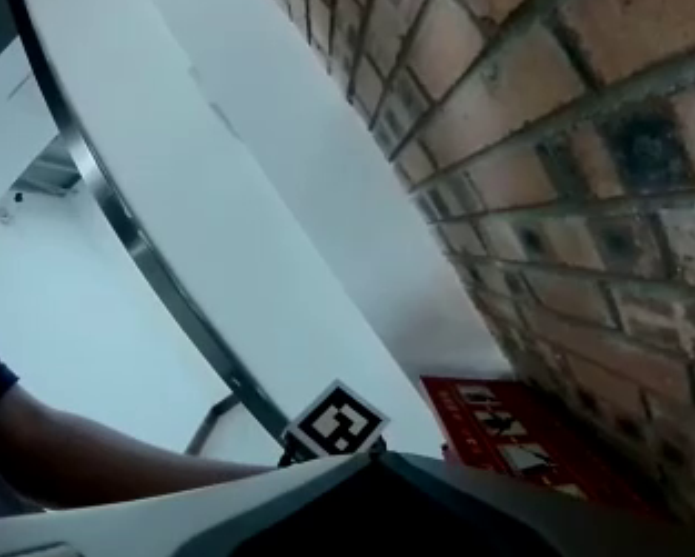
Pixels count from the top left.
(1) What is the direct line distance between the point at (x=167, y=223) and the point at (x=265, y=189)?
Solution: 234 mm
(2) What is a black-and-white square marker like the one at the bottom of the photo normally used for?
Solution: It is normally used to help a camera track position and orientation.
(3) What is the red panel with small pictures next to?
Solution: It is next to the brick wall.
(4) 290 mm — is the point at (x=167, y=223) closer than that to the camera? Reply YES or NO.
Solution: NO
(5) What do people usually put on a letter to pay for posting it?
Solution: A postage stamp
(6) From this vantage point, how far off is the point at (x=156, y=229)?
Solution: 698 mm
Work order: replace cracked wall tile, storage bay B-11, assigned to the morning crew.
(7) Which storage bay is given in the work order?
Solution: The work order gives storage bay B-11.
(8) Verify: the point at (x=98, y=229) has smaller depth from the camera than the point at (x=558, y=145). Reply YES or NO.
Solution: NO
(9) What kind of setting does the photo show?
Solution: It shows an indoor space with white surfaces and exposed brickwork.
